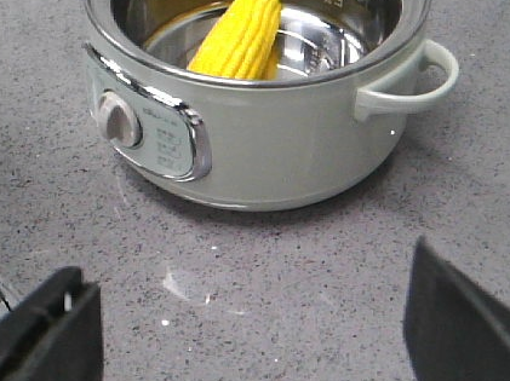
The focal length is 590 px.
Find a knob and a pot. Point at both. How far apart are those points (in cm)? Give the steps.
Knob: pixel (116, 120), depth ≈ 38.1 cm
Pot: pixel (288, 140), depth ≈ 36.3 cm
Difference in the image plane ≈ 10.9 cm
Depth difference = 38.1 - 36.3 = 1.8 cm
Distance = sqrt(difference in the image plane^2 + depth difference^2) = sqrt(10.9^2 + 1.8^2) = 11.0 cm
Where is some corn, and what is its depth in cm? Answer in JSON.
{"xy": [235, 50], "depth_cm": 42.4}
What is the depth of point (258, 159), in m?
0.372
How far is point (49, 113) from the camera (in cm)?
51.3
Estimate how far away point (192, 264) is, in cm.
40.9
